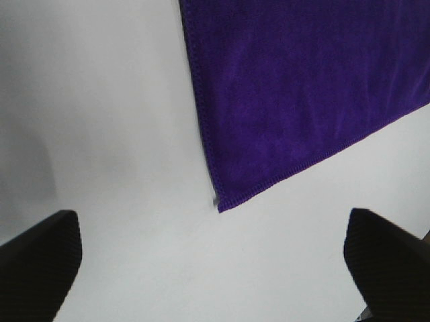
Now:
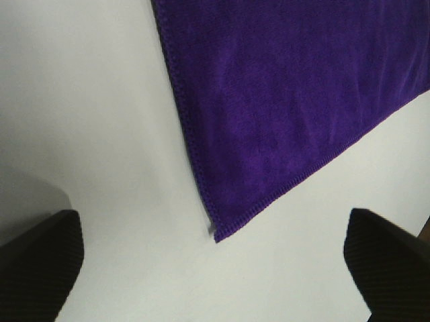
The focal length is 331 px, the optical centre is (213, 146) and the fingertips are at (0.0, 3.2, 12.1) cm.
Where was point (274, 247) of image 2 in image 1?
[273, 225]
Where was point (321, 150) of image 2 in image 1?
[326, 143]
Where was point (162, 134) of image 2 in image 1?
[179, 112]
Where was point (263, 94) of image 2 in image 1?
[273, 85]
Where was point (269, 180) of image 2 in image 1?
[273, 164]
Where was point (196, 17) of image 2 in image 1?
[216, 12]
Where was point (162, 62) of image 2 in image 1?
[184, 49]
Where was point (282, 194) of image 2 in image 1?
[284, 178]
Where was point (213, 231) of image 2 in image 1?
[218, 202]
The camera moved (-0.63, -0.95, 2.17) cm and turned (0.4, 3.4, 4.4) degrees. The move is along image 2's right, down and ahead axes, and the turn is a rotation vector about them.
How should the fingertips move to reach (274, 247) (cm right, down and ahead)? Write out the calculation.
In image 1: (273, 225)
Lens distortion: small
Corrected for the turn = (273, 225) rotated by (-0.4, -3.4, -4.4) degrees = (259, 223)
Parallax in y = 223 - 247 = -24 px
Pixels from centre = 223 - 146 = 77 px
Depth = (focal length * move down - pixels from centre * move ahead) / parallax = (331 * (-0.95) - 77 * 2.17) / (-24) = (-314.45 - 167.09) / (-24) = -481.54 / (-24) = 20.1 cm
Right of the camera = (x - centre x) * depth / focal length = (274 - 213) * 20.1 / 331 = 3.7 cm
Down from the camera = (y - centre y) * depth / focal length = (247 - 146) * 20.1 / 331 = 6.1 cm
From the fingertips = (right, down, depth) - fingertips = (3.7, 6.1, 20.1) - (0.0, 3.2, 12.1) = (3.7, 2.9, 8.0) cm
If I closed now, would that point be between the fingertips? no
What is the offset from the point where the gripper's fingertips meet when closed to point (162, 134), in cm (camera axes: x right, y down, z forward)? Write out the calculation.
In image 1: (179, 112)
Lens distortion: small, but the point shifts too little to triangulate reliably
Depth ~ 14.5 cm
Right of the camera = (x - centre x) * depth / focal length = (162 - 213) * 14.5 / 331 = -2.2 cm
Down from the camera = (y - centre y) * depth / focal length = (134 - 146) * 14.5 / 331 = -0.5 cm
From the fingertips = (right, down, depth) - fingertips = (-2.2, -0.5, 14.5) - (0.0, 3.2, 12.1) = (-2.2, -3.7, 2.4) cm
If I closed now, would that point be between the fingertips? no
